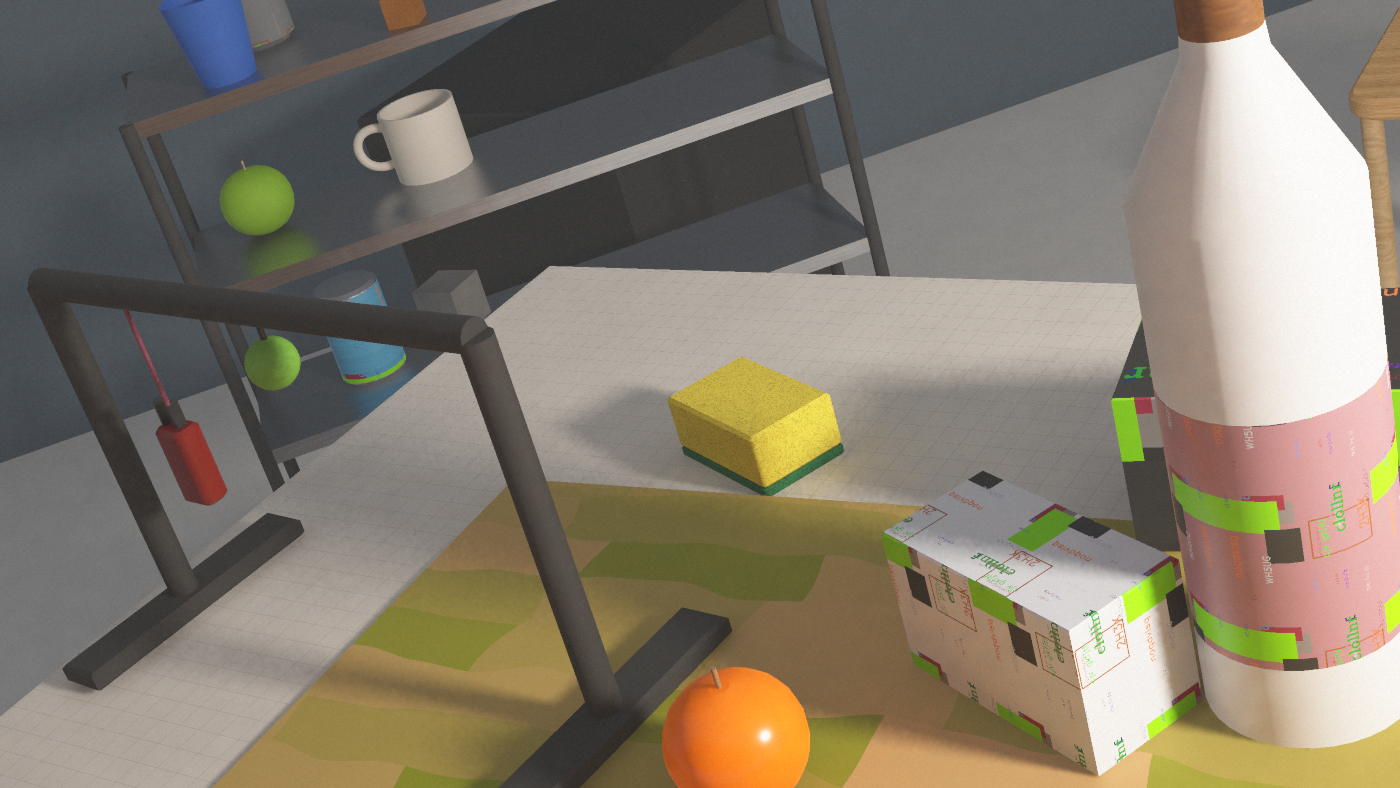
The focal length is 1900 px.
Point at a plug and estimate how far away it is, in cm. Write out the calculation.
Location: (188, 455)
Endpoints: (167, 407), (211, 504)
Span in pixels = √((211 − 167)² + (504 − 407)²) = 107 px
Actual span ≈ 5.7 cm
Distance = focal length × actual span / span in pixels = 1900 × 5.7 / 107 = 101.2 cm
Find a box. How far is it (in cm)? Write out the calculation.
Location: (1045, 618)
Endpoints: (899, 523), (1198, 703)
Span in pixels = √((1198 − 899)² + (703 − 523)²) = 349 px
Actual span ≈ 14.9 cm
Distance = focal length × actual span / span in pixels = 1900 × 14.9 / 349 = 81.1 cm
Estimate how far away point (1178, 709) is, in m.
0.81
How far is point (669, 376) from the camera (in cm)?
122.2
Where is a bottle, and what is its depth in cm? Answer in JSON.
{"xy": [1271, 387], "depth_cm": 69.5}
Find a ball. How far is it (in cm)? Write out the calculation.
Location: (272, 363)
Endpoints: (244, 363), (299, 363)
Span in pixels = 299 − 244 = 55 px
Actual span ≈ 2.6 cm
Distance = focal length × actual span / span in pixels = 1900 × 2.6 / 55 = 89.8 cm
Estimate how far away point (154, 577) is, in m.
3.10
